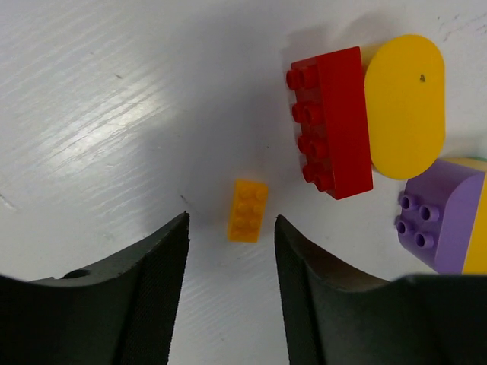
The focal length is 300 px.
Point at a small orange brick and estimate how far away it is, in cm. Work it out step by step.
Pixel: (248, 211)
Edges: (243, 241), (252, 181)
Apparent size = √((252 - 243)² + (241 - 181)²) = 61 px
Real size ≈ 3.4 cm
Distance from the camera = focal length · real size / apparent size = 300 · 3.4 / 61 = 16.7 cm
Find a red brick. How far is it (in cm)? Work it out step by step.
Pixel: (329, 122)
Edges: (321, 55), (346, 197)
Apparent size = √((346 - 321)² + (197 - 55)²) = 144 px
Real size ≈ 6.3 cm
Distance from the camera = focal length · real size / apparent size = 300 · 6.3 / 144 = 13.1 cm
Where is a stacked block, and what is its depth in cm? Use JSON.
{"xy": [437, 224], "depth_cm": 15.5}
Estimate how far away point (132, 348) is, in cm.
7.6
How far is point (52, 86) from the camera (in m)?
0.131
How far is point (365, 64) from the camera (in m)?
0.124
